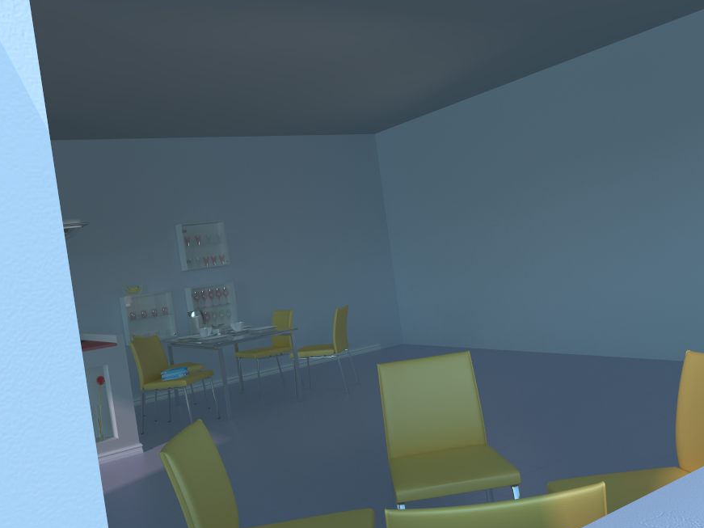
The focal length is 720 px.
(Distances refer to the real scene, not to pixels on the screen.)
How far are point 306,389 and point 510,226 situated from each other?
2405 millimetres

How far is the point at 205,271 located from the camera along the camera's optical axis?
720 centimetres

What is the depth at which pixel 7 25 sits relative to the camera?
39cm

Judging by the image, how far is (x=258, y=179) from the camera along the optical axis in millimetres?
7588

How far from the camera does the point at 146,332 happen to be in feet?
21.9

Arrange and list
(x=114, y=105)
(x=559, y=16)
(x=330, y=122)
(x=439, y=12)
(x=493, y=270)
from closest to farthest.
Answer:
(x=439, y=12) < (x=559, y=16) < (x=114, y=105) < (x=493, y=270) < (x=330, y=122)

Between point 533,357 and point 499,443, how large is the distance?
2.62 m

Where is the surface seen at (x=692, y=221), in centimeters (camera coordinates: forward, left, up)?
(509, -244, 31)

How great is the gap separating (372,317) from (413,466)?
589 centimetres

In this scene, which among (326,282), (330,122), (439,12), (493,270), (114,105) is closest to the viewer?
(439,12)

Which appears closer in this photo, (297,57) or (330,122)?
(297,57)

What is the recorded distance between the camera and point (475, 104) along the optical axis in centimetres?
701

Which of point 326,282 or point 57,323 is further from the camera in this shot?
point 326,282

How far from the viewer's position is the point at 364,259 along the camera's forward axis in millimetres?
8264

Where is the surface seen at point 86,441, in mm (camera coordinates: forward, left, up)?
(399, 147, -99)

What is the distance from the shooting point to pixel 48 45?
160 inches

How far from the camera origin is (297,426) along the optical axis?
16.1 feet

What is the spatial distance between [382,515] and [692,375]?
1.51 m

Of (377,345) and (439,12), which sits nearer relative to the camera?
(439,12)

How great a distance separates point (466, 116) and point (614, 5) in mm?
2504

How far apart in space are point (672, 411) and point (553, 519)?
327cm

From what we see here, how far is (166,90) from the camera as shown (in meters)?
5.35

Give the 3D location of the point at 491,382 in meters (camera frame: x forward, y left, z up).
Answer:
(5.46, -1.07, -0.91)
